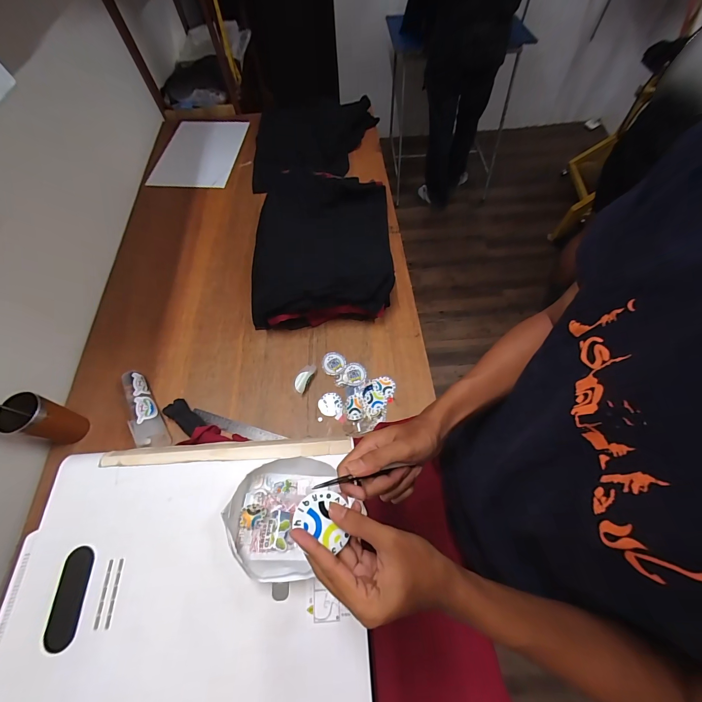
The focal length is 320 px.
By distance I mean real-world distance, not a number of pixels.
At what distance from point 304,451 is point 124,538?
0.295m

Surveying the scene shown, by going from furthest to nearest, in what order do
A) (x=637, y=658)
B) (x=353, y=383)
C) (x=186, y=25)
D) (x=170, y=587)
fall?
(x=186, y=25) > (x=353, y=383) > (x=170, y=587) > (x=637, y=658)

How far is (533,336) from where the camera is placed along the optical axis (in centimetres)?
43.0

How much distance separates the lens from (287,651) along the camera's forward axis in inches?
17.22

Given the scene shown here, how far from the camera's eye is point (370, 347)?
82.7cm

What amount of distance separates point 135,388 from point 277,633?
587mm

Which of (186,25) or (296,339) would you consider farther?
(186,25)

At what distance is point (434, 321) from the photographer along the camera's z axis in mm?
1775

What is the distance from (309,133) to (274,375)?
3.219 ft

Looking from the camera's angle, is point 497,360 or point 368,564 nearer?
point 368,564

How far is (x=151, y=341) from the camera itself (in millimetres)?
849

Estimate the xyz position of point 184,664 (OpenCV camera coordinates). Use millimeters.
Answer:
(-223, 421, 431)

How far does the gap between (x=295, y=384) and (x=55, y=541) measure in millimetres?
482

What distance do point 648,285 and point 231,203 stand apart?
1.196 meters

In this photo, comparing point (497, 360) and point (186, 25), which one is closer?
point (497, 360)

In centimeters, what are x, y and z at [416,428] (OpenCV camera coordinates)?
(7.5, 9.0, 37.2)

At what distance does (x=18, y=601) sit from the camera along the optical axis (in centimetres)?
46.4

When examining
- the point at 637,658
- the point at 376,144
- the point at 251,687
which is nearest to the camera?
the point at 637,658

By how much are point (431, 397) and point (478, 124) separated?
2.363m

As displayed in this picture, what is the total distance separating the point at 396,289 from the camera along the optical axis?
2.999 ft

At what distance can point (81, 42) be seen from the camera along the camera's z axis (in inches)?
37.40

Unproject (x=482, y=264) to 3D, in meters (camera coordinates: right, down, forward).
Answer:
(0.786, -0.521, 1.927)

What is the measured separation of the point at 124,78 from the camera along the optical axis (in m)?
1.130
